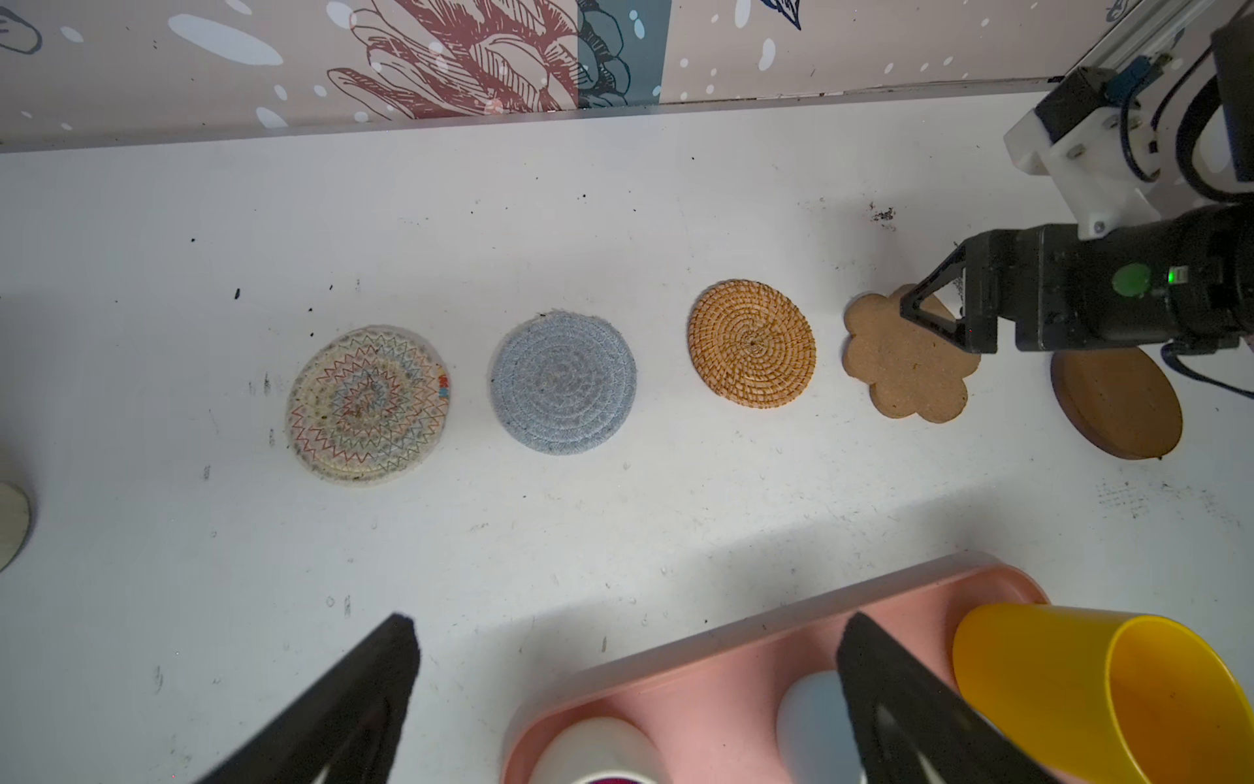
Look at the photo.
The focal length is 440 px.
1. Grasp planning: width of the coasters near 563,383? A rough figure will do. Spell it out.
Eleven centimetres
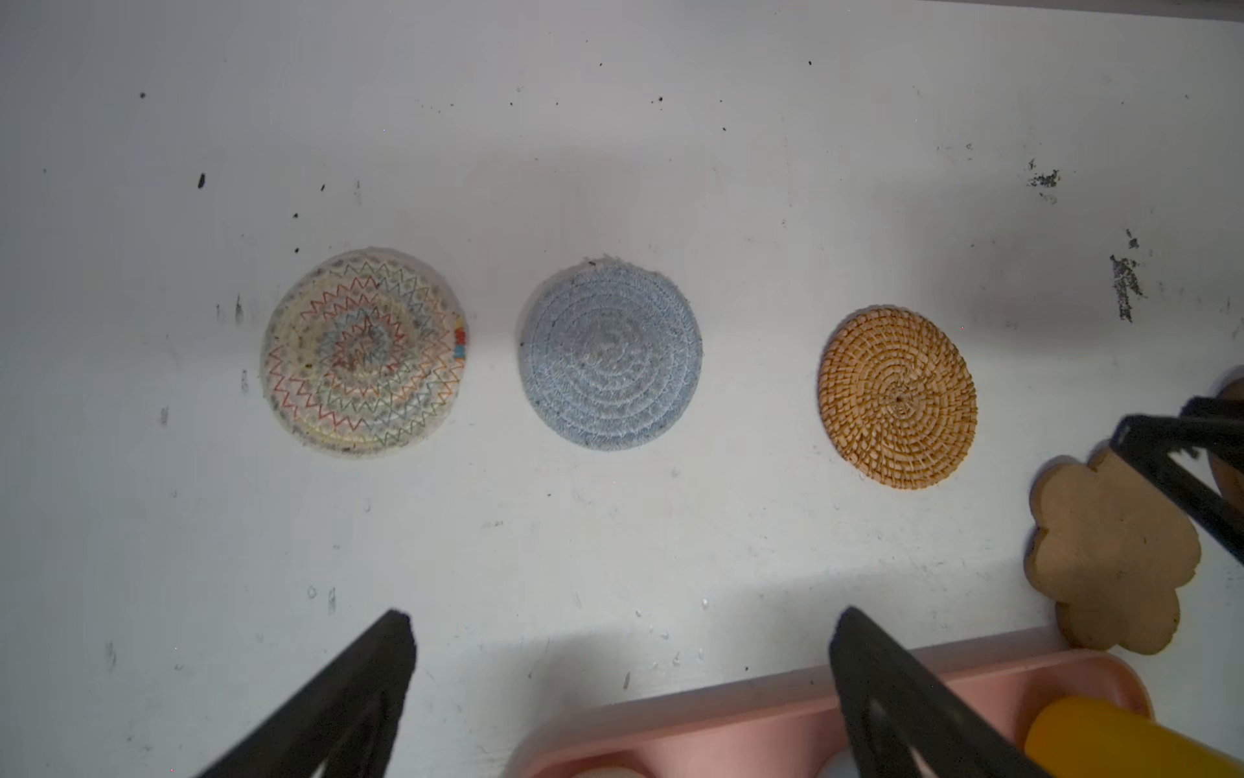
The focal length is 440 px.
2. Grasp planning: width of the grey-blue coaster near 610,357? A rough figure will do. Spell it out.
Eleven centimetres
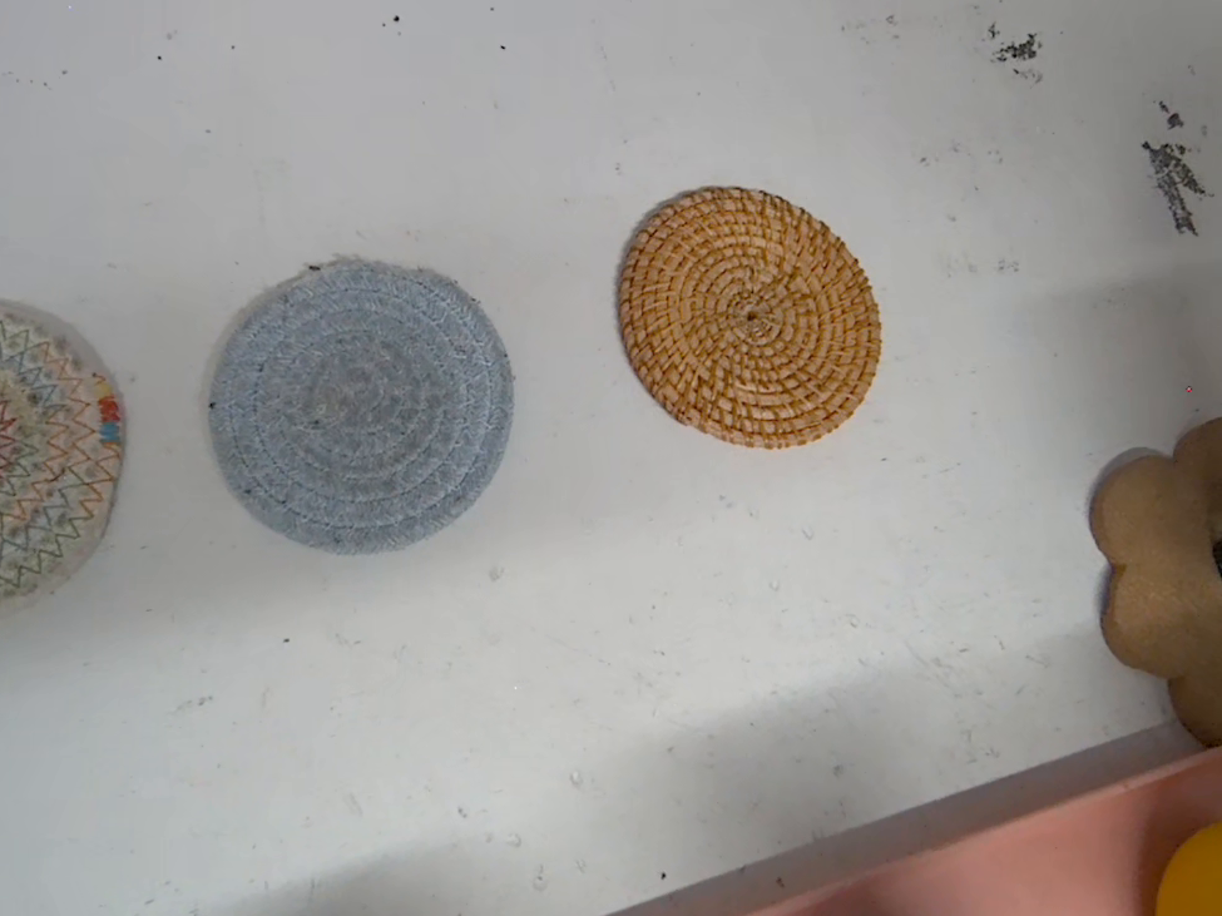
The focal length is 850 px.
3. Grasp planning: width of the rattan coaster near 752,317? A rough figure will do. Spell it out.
Eleven centimetres
